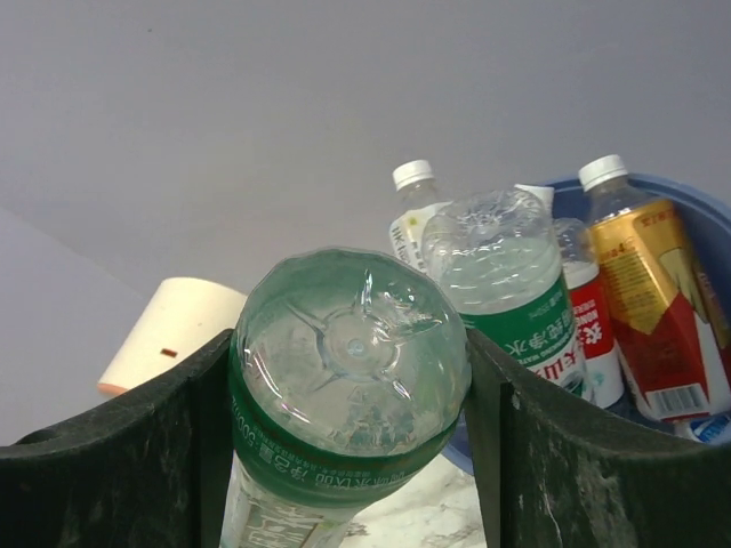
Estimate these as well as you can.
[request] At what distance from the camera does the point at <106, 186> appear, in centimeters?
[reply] 74.6 centimeters
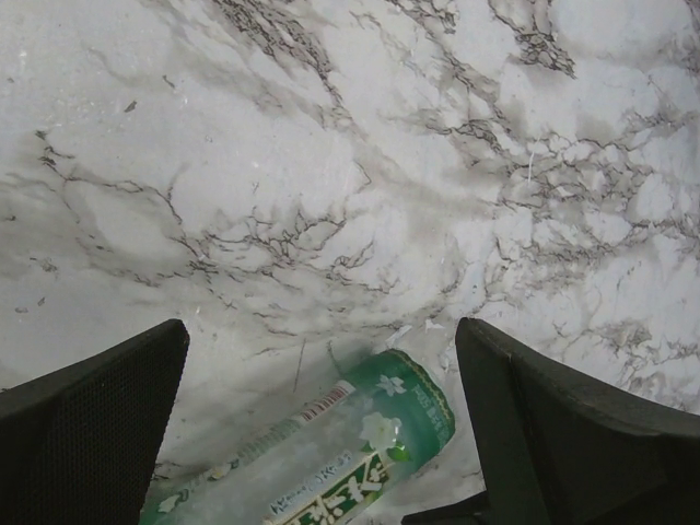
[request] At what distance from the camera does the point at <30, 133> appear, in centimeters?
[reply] 18.1 centimeters
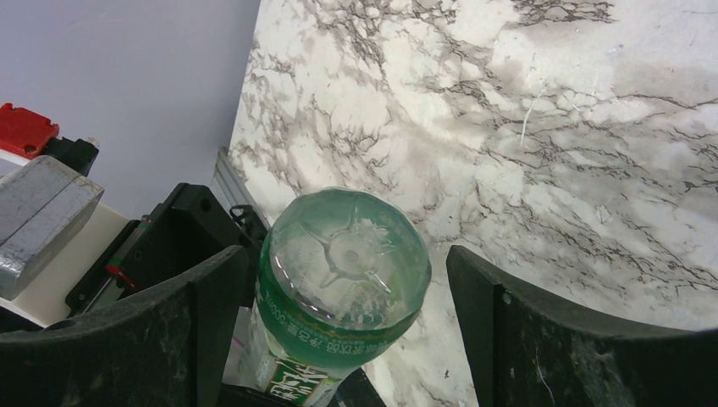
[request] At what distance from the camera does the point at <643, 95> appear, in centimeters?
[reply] 20.7 centimeters
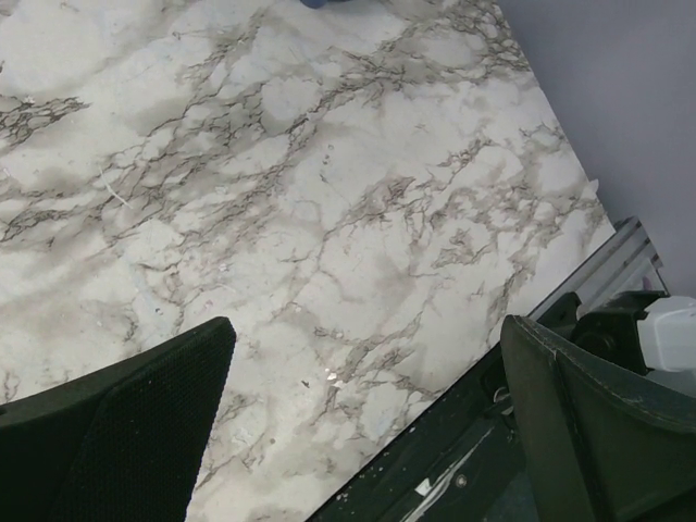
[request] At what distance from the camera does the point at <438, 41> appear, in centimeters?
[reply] 58.5 centimeters
